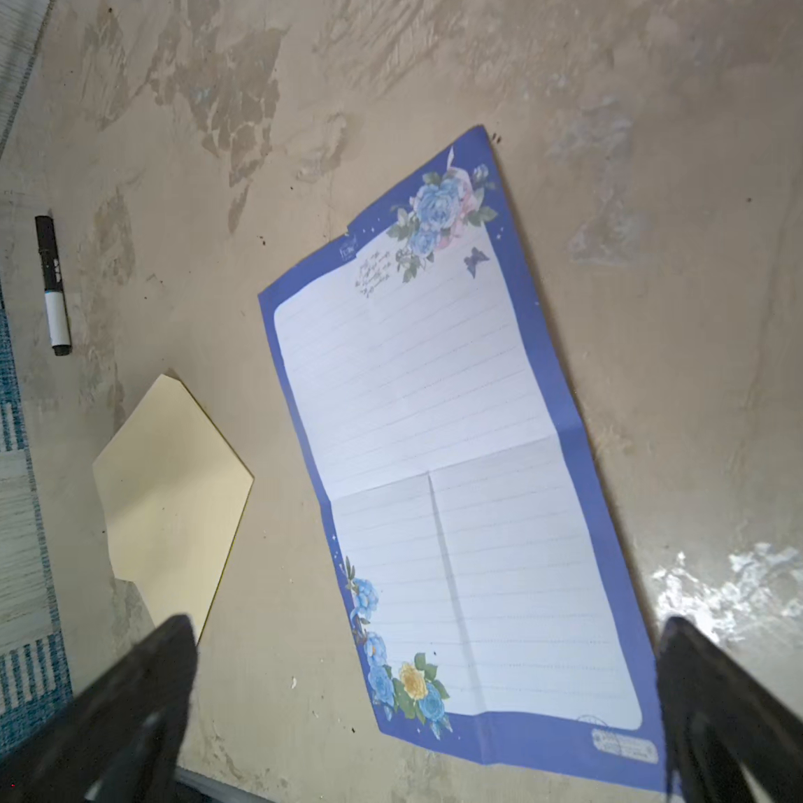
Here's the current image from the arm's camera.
forward reach from the jaw tips to the paper located at [494, 615] (inches)	3.4
gripper lateral delta to the paper located at [494, 615] (inches; count right as positive)	1.2
